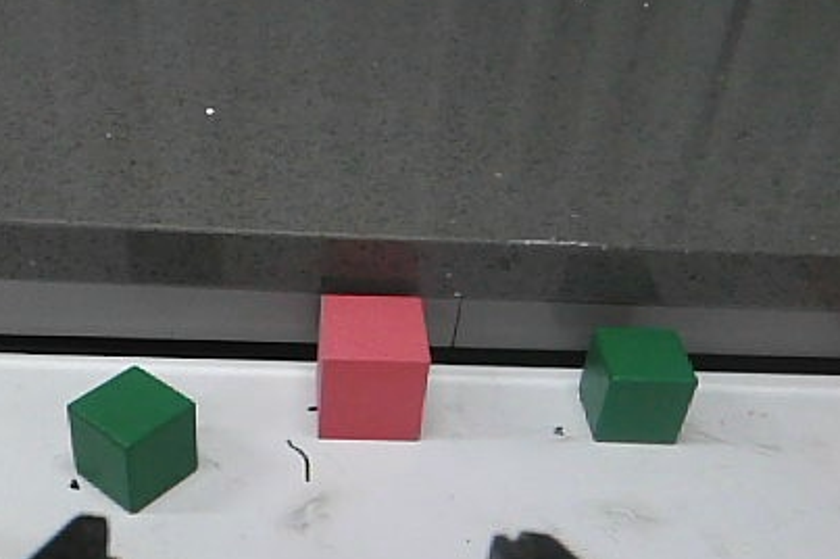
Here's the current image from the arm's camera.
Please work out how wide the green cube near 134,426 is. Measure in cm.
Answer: About 7.0 centimetres.
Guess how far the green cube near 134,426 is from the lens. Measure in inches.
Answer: Approximately 20.4 inches.
